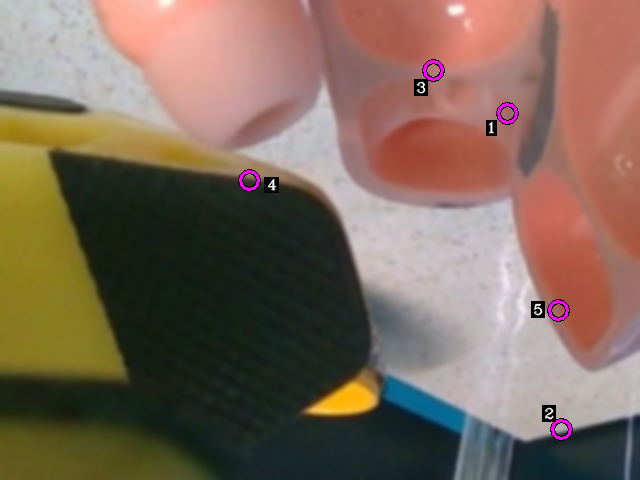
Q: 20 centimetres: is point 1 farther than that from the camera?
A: No.
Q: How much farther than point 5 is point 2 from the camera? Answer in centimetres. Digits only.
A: 64.3
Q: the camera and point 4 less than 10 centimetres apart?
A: Yes.
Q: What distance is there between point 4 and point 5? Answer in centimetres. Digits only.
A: 4.2
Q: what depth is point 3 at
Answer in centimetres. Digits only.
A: 7.3
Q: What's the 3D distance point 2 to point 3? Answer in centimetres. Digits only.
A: 71.6
